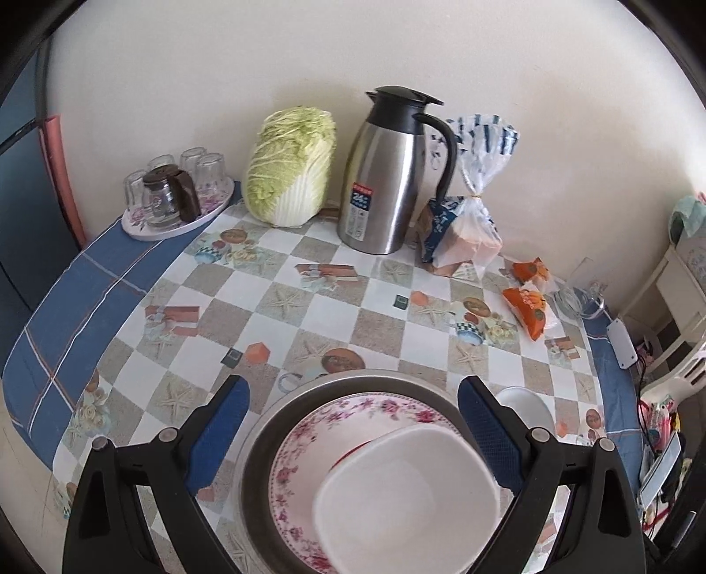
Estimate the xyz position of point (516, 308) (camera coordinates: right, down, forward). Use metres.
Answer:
(0.283, 0.009, 0.406)

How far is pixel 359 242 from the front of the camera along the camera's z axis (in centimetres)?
44.9

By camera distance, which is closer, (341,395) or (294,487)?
(294,487)

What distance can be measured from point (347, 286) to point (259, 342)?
0.152 metres

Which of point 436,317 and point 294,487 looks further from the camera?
point 436,317

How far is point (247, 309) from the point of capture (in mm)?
345

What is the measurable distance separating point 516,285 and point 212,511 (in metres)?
0.601

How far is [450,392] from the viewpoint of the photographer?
0.309 metres

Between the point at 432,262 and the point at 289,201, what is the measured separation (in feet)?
0.831

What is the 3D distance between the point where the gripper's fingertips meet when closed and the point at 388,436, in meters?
0.048

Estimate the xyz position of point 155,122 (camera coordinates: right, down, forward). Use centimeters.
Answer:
(-53.1, -49.1, 45.8)

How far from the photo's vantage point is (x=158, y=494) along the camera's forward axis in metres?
0.041

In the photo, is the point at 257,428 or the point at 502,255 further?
the point at 502,255

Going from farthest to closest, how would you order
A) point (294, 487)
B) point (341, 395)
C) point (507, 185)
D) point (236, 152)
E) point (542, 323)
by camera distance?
1. point (236, 152)
2. point (507, 185)
3. point (542, 323)
4. point (341, 395)
5. point (294, 487)

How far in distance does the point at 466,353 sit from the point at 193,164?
0.616 meters

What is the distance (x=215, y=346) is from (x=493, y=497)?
0.324m

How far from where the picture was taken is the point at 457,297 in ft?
1.372

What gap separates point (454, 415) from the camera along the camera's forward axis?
0.759 ft

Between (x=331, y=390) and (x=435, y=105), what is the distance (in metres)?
0.475

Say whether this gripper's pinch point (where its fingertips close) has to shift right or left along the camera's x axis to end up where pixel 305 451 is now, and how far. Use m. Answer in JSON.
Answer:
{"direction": "left", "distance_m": 0.040}

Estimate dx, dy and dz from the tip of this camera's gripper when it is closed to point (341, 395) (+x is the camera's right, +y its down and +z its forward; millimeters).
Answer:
(-9, 48, 103)

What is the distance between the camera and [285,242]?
17.47 inches

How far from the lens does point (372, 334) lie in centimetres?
35.1

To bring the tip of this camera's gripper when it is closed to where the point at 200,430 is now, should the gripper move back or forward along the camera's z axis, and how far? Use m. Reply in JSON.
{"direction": "back", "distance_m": 0.060}

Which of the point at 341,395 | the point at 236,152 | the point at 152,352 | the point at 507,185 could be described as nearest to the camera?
the point at 341,395

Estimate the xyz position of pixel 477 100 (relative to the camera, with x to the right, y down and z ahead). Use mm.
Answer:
(220, -355, 337)

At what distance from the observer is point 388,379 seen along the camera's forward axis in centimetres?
24.8
